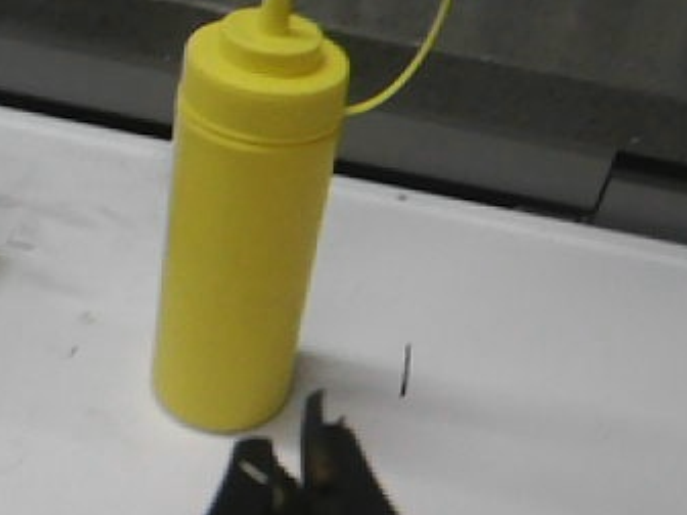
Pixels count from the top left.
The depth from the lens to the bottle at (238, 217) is 36.9 centimetres.
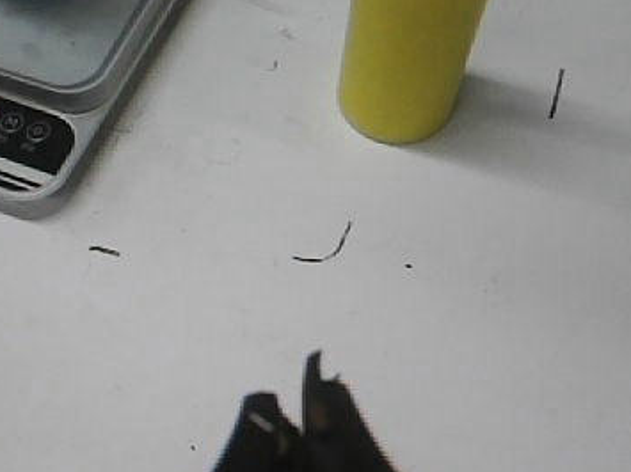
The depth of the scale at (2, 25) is 44.1 centimetres.
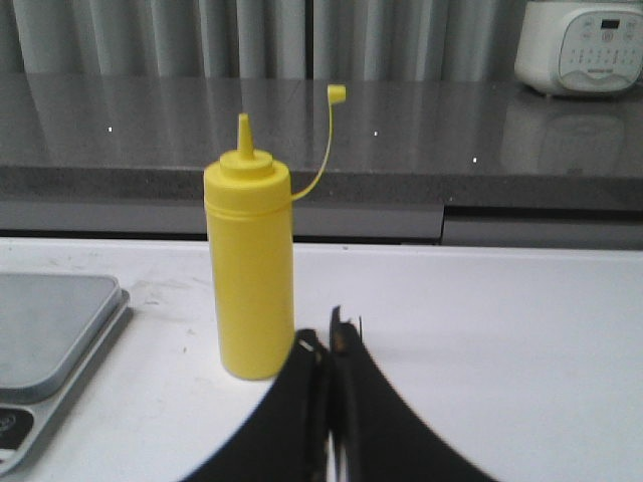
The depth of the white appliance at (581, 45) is 82.2 centimetres.
